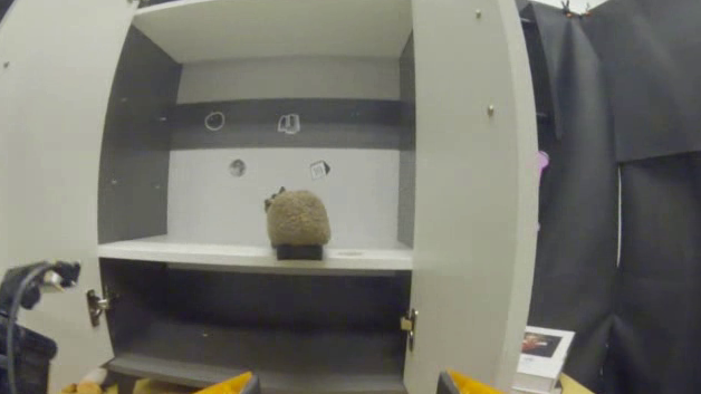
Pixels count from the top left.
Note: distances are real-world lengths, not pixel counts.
Q: Give an estimate of the distance between pixel (462, 247) and pixel (404, 155). Roughly is fine.
A: approximately 387 mm
Q: Where along the depth axis is pixel (372, 260), counting from the camera? Roughly is fine.
A: approximately 388 mm
Q: How far is pixel (404, 155) from where the picture was taken? Roughly is fine.
A: approximately 603 mm
Q: depth check: pixel (316, 337) vs pixel (462, 247), which is farther
A: pixel (316, 337)
Q: Pixel (189, 22) is it farther from camera than pixel (248, 122)? Return a boolean.
A: false
